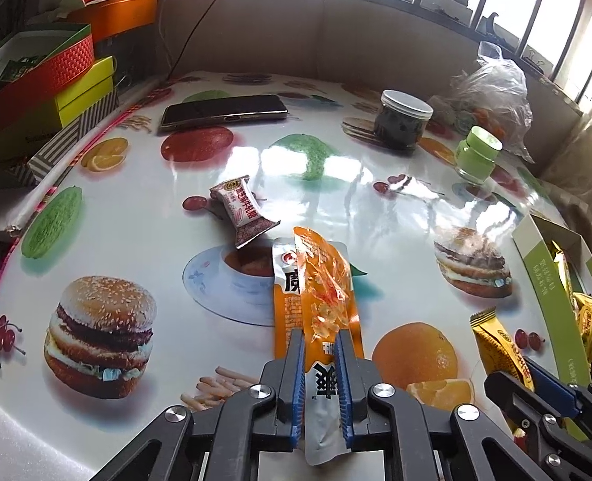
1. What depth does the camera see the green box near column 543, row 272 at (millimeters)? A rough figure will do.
~187 millimeters
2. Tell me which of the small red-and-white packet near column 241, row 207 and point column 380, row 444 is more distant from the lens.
the small red-and-white packet near column 241, row 207
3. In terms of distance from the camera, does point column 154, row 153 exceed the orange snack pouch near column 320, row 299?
yes
